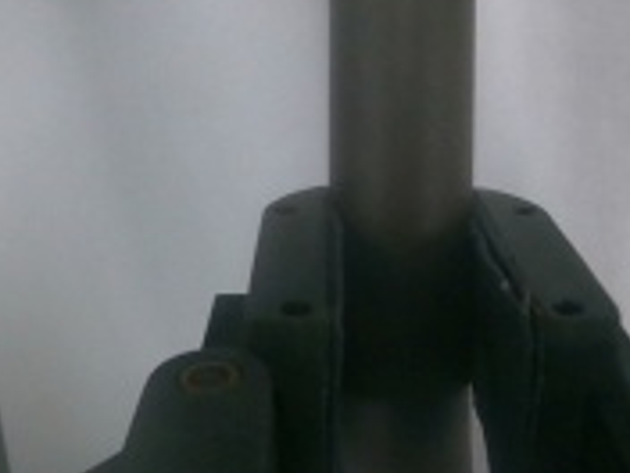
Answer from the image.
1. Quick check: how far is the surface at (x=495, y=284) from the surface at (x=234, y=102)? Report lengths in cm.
9.4 cm
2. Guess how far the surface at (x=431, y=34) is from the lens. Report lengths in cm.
7.6 cm
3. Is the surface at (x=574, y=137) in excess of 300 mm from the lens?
no
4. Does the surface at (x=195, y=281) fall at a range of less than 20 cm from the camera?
yes
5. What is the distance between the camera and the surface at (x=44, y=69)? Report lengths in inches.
6.6 in
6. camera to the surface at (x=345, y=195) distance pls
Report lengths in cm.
8.3 cm
